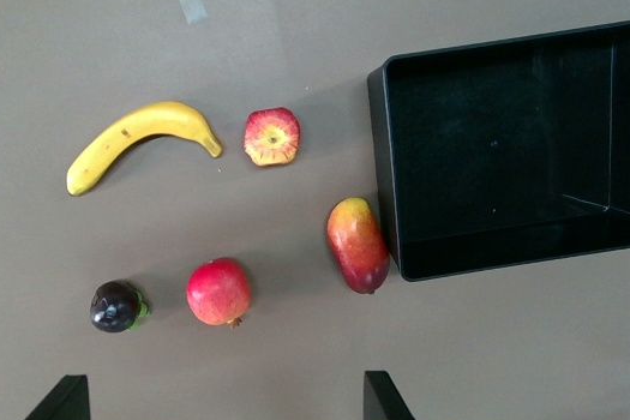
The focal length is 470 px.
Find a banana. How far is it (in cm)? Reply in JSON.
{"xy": [163, 118], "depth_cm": 52.6}
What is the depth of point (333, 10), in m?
0.537
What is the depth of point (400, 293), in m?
0.622
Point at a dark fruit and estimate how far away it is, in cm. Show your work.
Pixel: (118, 306)
Opposite edges: (90, 312), (143, 299)
Apparent size = √((143 − 90)² + (312 − 299)²) = 55 px
Actual size ≈ 6.3 cm
Depth = focal length × actual size ÷ apparent size = 470 × 6.3 ÷ 55 = 53.8 cm
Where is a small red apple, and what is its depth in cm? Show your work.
Pixel: (273, 130)
Opposite edges: (271, 108), (271, 163)
Apparent size = 163 − 108 = 55 px
Actual size ≈ 6.0 cm
Depth = focal length × actual size ÷ apparent size = 470 × 6.0 ÷ 55 = 51.3 cm
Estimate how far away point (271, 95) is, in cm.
55.7
